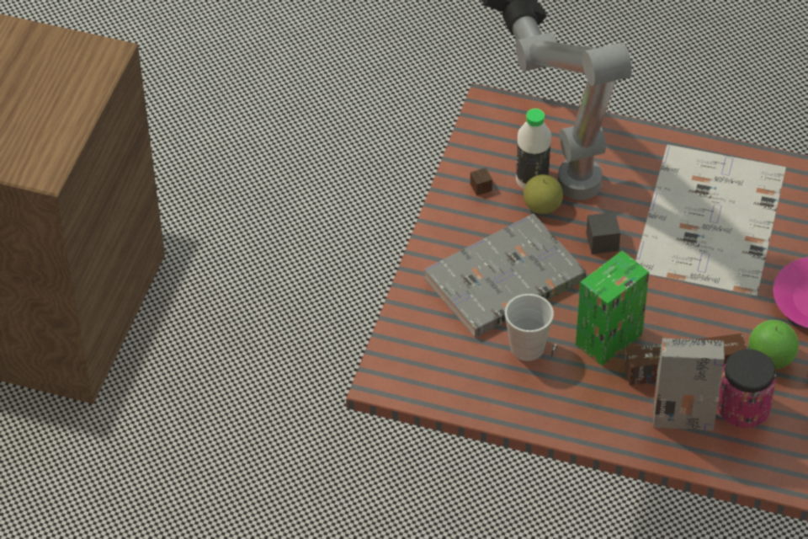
Query: Check whether the distance from the camera to the book at (503, 273) exceeds 5.4 m. Return a boolean.
Result: False
Query: So how far is the book at (503, 273) from the surface at (755, 362), in m? No need to be exact.
Result: It comes to 0.5 m.
Query: Give the depth of the surface at (725, 408) relative to the camera. Answer in m. No need to be exact.
Result: It's about 3.9 m away.
Query: Compute the depth of the jar at (746, 388) in camera coordinates. Answer in m. No need to be exact.
Result: About 3.8 m from the camera.
